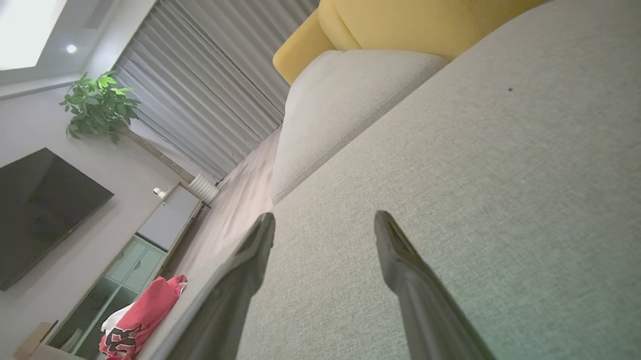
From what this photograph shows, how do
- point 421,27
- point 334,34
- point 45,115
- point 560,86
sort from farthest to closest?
point 45,115
point 334,34
point 421,27
point 560,86

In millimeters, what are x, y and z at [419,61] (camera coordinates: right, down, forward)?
(224, -314, 549)

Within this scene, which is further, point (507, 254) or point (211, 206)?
point (211, 206)

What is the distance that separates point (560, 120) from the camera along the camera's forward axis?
171mm

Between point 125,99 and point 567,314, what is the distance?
3784 millimetres

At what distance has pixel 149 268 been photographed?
2095 millimetres

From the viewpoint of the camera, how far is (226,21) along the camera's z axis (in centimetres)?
306.2

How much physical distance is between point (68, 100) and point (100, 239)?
1.651 meters

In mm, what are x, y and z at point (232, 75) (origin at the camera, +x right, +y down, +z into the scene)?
(-1221, -1726, 3390)

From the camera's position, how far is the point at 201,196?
10.381 feet

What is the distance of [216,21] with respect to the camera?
10.008 feet

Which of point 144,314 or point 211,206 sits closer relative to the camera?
point 144,314

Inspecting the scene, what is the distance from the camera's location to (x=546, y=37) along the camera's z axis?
0.244 m

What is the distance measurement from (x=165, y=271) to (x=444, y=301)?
303.5 cm

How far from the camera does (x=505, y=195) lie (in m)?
0.164

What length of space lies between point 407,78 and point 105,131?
358.4 cm

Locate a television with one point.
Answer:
(39, 210)

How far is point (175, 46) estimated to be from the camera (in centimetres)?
316.2
